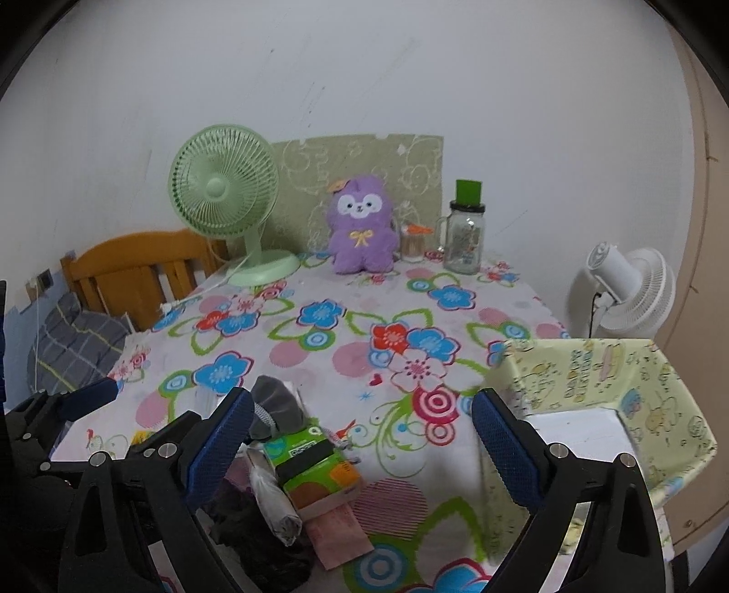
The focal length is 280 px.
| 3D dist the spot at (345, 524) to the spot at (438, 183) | 65 cm |
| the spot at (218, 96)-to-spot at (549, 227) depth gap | 13 cm |
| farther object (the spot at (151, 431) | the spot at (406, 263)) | the spot at (406, 263) |
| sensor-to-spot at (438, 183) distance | 59 cm |
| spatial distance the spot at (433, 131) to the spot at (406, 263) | 32 cm |
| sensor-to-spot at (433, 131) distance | 52 cm |
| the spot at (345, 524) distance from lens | 16 cm |
